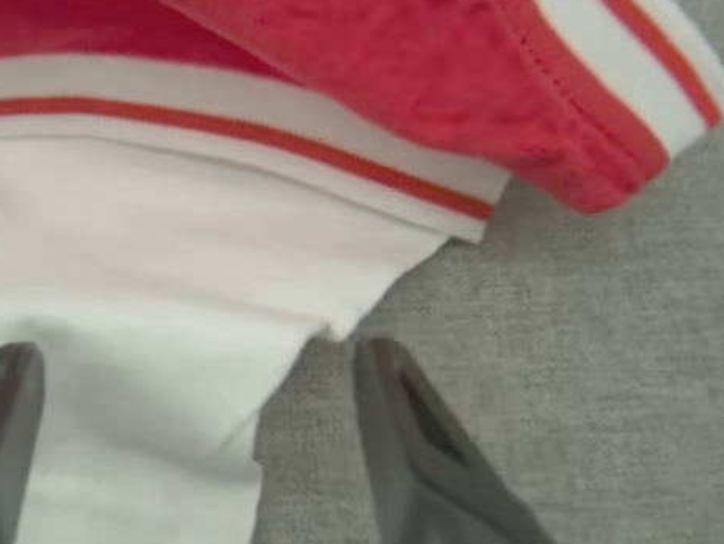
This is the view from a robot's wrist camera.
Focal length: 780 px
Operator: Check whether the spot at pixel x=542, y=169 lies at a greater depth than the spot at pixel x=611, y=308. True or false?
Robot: false
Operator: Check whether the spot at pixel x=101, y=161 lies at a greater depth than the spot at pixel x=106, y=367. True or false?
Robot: true
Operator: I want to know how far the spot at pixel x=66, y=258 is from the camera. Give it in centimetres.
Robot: about 12.1cm
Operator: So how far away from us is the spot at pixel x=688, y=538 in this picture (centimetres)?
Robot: about 13.2cm
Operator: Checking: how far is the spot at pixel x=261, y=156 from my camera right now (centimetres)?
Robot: about 14.0cm
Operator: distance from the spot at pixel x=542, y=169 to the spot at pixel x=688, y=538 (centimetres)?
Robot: about 6.1cm
